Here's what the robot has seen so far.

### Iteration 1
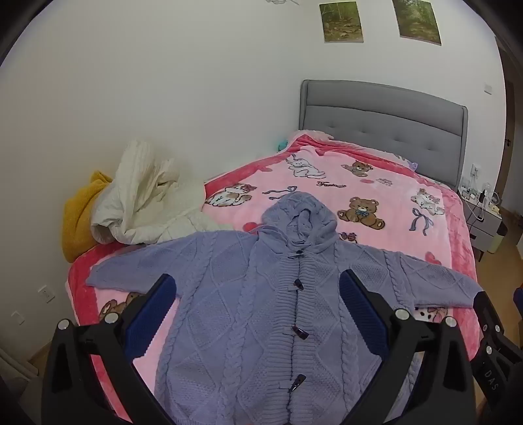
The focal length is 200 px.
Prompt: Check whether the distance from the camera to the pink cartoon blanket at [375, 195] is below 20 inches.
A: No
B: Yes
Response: A

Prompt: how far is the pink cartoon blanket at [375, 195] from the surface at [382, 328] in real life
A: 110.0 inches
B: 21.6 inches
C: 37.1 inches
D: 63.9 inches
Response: C

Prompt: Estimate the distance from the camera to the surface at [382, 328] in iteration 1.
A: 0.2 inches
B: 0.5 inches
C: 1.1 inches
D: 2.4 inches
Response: D

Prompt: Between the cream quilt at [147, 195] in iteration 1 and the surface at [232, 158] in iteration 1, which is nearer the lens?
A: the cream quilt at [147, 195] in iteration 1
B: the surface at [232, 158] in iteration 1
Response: A


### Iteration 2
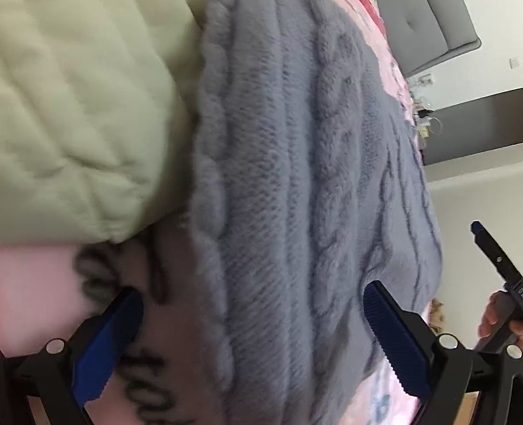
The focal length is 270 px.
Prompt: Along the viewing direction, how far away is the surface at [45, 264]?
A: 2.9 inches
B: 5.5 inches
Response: A

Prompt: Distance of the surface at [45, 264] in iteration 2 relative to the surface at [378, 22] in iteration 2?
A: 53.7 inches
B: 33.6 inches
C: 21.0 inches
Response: A

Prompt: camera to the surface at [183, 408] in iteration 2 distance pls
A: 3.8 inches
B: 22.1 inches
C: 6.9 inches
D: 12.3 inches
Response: A

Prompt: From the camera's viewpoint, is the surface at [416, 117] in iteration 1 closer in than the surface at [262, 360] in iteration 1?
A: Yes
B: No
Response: B

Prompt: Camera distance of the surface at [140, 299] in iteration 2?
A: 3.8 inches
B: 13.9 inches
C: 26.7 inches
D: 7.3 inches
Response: A

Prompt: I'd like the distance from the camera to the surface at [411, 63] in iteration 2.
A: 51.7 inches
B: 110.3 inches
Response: A

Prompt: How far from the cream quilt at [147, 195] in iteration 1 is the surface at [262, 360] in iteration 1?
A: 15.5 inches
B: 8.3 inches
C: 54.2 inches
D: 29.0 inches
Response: D

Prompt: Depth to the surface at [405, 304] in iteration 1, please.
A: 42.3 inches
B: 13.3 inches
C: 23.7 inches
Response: B

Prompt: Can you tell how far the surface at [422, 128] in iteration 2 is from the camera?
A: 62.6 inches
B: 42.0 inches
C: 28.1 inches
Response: A

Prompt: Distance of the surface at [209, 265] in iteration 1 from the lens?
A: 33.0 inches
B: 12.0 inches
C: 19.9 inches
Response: C

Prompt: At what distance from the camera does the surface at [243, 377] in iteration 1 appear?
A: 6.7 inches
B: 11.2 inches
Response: B

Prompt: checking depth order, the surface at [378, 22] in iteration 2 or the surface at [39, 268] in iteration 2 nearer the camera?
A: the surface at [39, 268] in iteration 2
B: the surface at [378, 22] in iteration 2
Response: A

